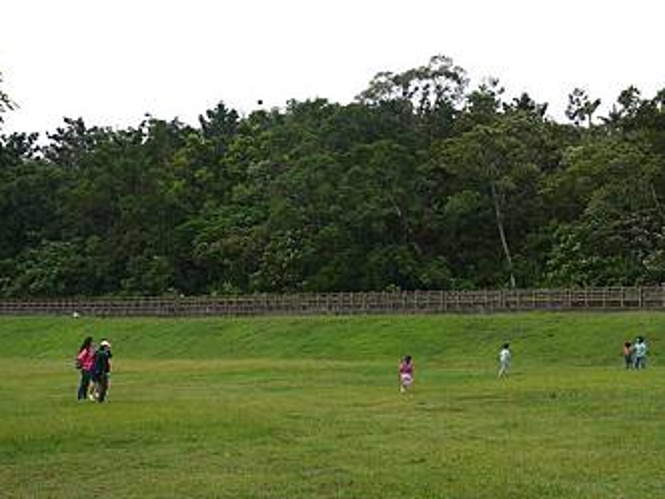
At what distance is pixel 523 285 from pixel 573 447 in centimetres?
5578

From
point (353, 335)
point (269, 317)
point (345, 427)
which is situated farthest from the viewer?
point (269, 317)

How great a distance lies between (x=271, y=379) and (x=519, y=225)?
159ft

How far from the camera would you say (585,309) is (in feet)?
159

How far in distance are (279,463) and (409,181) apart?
61405 millimetres

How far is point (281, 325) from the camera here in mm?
54753

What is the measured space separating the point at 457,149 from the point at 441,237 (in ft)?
28.5

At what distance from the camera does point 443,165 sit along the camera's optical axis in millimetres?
72729

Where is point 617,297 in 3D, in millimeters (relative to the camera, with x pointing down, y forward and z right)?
(2569, 48003, 15247)

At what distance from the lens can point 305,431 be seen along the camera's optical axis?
16494mm

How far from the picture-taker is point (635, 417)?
17.0m

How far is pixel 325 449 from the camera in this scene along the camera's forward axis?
566 inches

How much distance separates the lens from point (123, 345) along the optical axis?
187ft

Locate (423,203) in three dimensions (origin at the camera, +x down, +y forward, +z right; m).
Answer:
(-3.77, 74.85, 7.51)

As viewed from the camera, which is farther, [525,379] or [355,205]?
[355,205]

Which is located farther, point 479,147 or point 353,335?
point 479,147

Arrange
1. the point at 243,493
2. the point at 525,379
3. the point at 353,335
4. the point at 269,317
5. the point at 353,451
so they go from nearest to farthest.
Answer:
the point at 243,493 → the point at 353,451 → the point at 525,379 → the point at 353,335 → the point at 269,317

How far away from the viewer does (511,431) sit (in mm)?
15856

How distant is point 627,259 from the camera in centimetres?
6170

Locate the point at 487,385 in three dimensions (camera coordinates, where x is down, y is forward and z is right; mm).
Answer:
(3899, 25911, 4446)

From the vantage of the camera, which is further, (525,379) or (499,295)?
(499,295)

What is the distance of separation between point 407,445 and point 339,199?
60.0 meters

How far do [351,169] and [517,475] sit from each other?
207 ft
